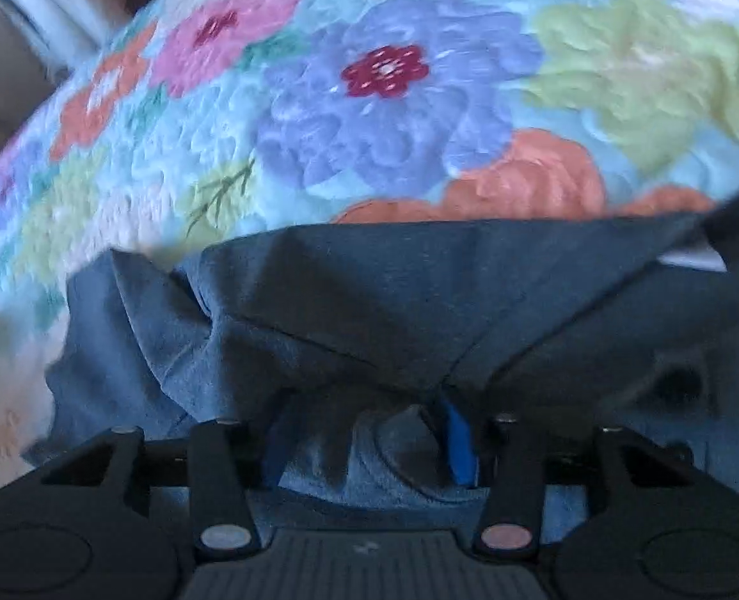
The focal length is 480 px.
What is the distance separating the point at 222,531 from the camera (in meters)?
0.062

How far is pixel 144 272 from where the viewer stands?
214 mm

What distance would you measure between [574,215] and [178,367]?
161 mm

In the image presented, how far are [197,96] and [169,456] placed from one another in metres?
0.296

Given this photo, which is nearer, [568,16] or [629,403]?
[629,403]

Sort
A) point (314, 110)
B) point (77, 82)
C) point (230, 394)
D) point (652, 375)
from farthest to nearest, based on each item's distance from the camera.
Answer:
1. point (77, 82)
2. point (314, 110)
3. point (230, 394)
4. point (652, 375)

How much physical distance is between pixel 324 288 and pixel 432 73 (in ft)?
0.431

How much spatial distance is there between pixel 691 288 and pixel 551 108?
10.3 centimetres

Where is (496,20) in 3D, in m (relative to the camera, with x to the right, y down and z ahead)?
(0.069, -0.150, 0.220)

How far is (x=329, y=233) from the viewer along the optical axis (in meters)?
0.181

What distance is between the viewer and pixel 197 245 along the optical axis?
0.246m

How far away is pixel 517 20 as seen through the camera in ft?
0.705

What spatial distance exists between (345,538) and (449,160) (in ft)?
0.552

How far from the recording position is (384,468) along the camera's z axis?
0.130 metres

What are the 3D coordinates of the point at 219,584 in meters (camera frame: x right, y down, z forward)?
(-0.019, 0.037, 0.052)

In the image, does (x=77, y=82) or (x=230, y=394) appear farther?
(x=77, y=82)

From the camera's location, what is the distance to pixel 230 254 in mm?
180

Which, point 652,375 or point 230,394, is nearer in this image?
point 652,375

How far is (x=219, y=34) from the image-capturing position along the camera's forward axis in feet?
1.101

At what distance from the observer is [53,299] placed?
30.8 cm

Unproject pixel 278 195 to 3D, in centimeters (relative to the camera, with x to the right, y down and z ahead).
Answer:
(-4.6, -5.2, 23.2)

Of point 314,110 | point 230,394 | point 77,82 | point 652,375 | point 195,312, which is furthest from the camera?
point 77,82

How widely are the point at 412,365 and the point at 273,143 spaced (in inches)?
6.26
